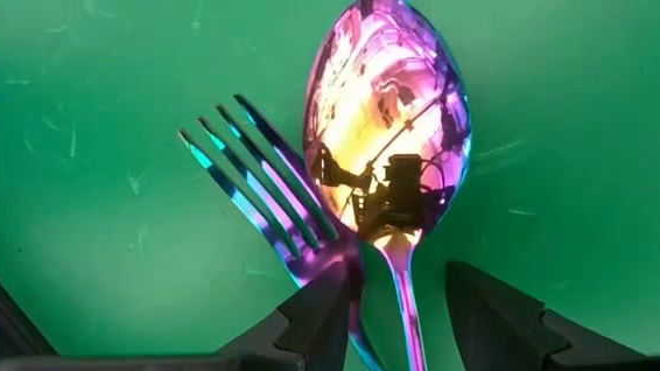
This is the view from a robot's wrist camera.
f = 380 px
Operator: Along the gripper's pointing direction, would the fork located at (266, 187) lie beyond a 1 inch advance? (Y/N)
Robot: N
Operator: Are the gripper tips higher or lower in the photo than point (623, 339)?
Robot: higher
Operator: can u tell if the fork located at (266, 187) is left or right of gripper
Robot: left
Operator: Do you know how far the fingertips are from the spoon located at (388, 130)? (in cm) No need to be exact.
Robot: 5
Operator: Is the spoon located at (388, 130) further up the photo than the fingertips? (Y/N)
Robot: Y
